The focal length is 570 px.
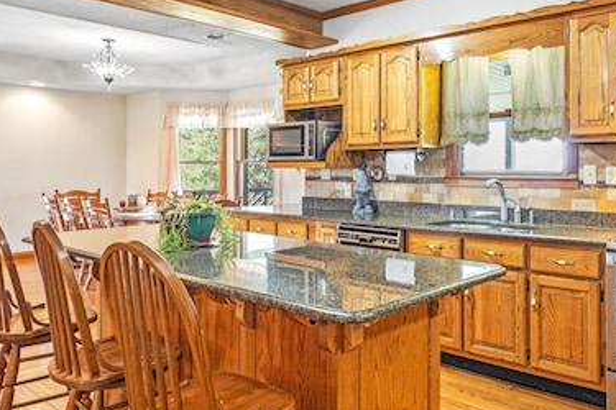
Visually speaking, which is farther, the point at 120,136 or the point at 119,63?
the point at 120,136

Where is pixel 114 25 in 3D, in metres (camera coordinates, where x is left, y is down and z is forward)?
(1.40, -1.33, 4.37)

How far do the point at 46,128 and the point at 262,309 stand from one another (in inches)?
275

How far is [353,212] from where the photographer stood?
4521 mm

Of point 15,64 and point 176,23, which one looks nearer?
point 176,23

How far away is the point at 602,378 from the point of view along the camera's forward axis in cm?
276

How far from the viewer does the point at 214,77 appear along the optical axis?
279 inches

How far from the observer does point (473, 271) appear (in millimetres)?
2004

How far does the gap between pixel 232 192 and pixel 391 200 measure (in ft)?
12.5

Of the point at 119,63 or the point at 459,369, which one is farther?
the point at 119,63

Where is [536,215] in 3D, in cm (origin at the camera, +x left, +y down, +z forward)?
(-150, 7, 357)

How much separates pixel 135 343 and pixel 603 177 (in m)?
2.80

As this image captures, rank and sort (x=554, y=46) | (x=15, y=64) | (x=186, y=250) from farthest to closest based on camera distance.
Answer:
(x=15, y=64), (x=554, y=46), (x=186, y=250)

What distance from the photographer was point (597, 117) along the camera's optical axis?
9.78 feet

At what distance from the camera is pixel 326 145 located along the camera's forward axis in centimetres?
458

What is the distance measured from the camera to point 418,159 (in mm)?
4304

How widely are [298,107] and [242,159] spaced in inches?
120

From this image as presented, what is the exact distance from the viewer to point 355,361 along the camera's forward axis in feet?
6.19

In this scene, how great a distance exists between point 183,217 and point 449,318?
5.72 ft

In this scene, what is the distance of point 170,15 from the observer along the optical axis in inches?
157

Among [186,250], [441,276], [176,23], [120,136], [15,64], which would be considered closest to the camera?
[441,276]

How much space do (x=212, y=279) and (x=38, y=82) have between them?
6301 millimetres

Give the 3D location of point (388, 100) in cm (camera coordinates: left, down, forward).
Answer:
(-59, -77, 410)
